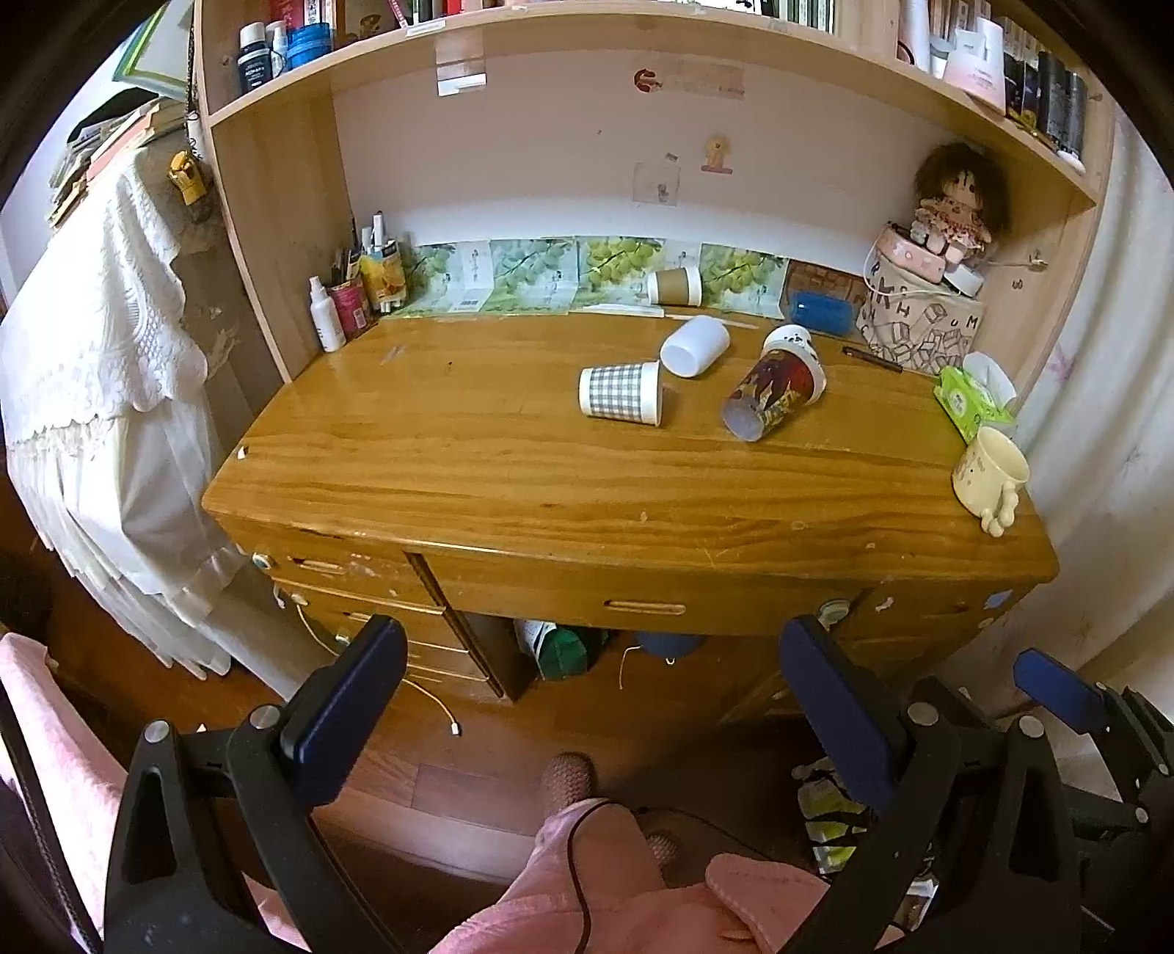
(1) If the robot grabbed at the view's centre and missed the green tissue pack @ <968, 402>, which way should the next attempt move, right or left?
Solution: right
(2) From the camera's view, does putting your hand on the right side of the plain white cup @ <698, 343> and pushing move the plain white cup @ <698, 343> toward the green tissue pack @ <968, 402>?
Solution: no
